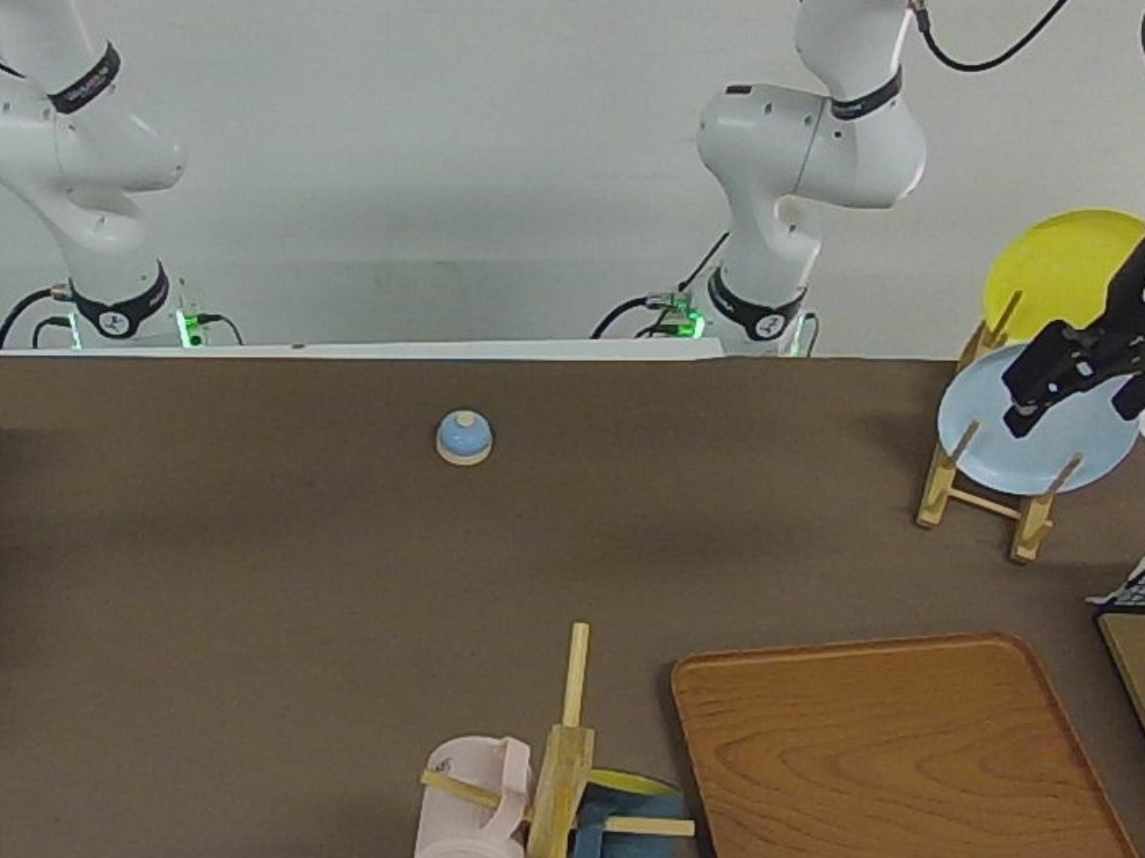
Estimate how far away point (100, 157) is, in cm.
108.3
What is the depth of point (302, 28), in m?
1.527
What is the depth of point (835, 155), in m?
1.104
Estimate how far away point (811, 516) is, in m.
1.107
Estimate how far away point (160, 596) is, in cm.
103.7
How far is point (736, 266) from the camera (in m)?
1.268
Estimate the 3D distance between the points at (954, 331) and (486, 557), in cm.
147.3
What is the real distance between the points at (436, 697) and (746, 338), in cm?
68.4
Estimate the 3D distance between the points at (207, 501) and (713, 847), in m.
0.630
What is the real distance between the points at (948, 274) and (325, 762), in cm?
166.3
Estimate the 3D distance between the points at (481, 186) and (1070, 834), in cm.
133.6
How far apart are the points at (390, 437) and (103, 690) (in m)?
0.428
